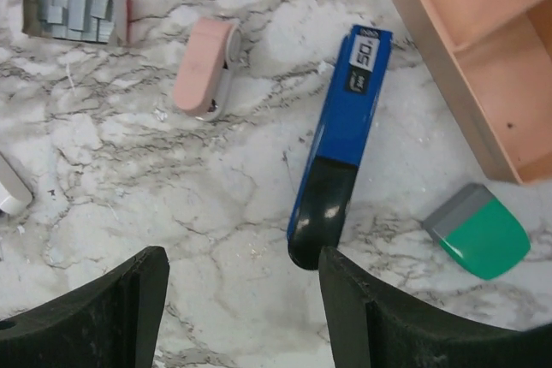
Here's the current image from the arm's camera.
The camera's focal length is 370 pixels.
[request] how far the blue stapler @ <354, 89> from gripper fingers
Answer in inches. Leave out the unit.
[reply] 4.7
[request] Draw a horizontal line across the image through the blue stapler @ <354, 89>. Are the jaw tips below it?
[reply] yes
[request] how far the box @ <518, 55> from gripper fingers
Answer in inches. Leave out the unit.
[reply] 8.4
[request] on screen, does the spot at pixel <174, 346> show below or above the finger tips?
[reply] below
